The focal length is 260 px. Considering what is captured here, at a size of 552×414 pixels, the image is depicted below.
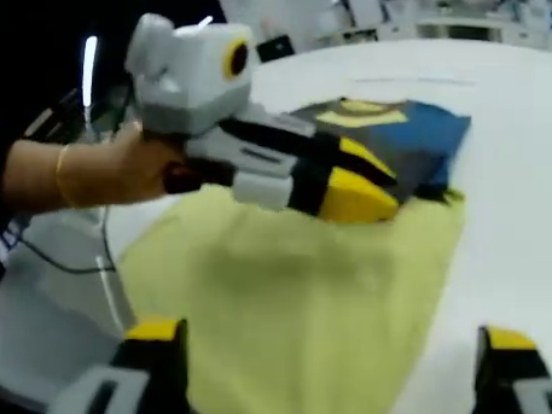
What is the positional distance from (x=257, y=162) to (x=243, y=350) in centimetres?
12.3

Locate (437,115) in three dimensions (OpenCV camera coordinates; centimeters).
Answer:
(20.4, -12.2, 26.4)

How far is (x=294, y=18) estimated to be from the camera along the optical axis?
88.84 inches

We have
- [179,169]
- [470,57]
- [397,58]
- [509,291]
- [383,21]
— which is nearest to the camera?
[509,291]

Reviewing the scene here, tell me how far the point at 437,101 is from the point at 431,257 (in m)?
0.285

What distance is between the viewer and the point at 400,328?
121mm

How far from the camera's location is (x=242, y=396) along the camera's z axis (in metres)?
0.127

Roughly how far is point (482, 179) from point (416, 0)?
2.568 metres

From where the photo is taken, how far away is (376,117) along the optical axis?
31.6cm

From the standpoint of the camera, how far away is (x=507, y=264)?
11.0cm

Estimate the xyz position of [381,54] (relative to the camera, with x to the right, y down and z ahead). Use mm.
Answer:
(311, -492, 652)

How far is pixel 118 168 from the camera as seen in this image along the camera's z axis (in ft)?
0.520

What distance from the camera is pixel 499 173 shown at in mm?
163

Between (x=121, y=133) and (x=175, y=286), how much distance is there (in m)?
0.148

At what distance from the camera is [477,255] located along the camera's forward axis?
12.7 cm

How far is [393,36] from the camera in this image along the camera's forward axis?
5.801ft

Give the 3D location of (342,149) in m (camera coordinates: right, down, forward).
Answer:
(0.046, -0.041, 0.172)

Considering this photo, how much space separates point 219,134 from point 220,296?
0.416ft

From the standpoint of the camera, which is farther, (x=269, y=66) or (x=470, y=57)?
(x=269, y=66)

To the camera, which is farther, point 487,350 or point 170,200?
point 170,200

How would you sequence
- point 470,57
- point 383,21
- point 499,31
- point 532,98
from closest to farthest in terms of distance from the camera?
point 532,98 < point 470,57 < point 499,31 < point 383,21
